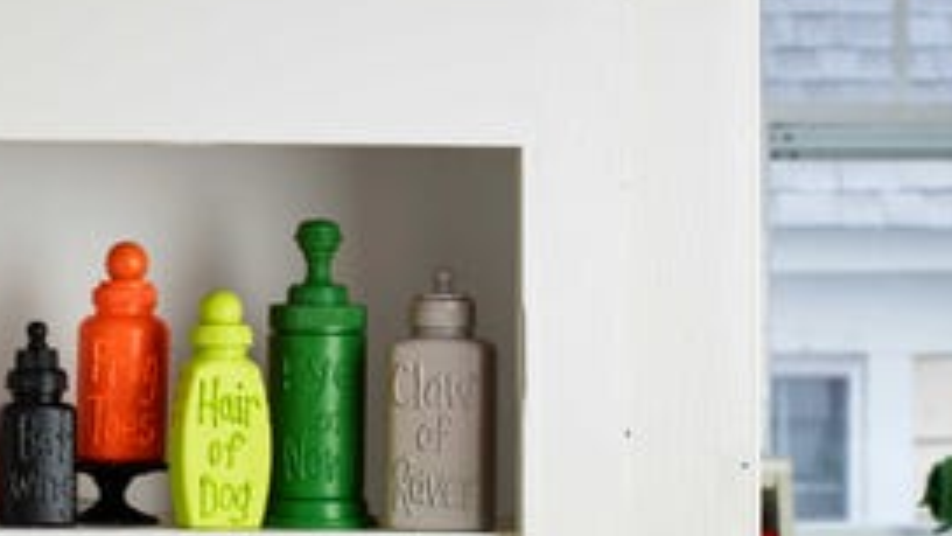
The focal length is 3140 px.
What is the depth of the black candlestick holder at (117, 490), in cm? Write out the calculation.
Edges: (77, 494), (168, 494)
True size ≈ 7.7 cm
Size in the image = 168 - 77 = 91 px
Depth = focal length * true size / size in the image = 3140 * 7.7 / 91 = 265.7 cm
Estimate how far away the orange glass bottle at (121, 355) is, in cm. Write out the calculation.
Edges: (125, 241), (118, 468)
True size ≈ 19.2 cm
Size in the image = sqrt((125 - 118)^2 + (468 - 241)^2) = 227 px
Depth = focal length * true size / size in the image = 3140 * 19.2 / 227 = 265.6 cm
